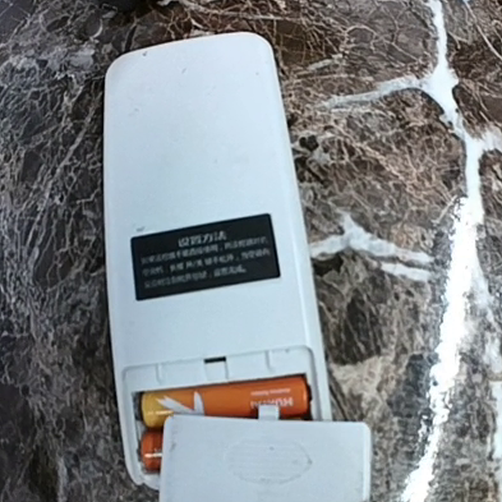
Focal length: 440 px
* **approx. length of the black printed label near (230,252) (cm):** 4
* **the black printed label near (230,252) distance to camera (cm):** 11
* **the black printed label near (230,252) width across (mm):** 16
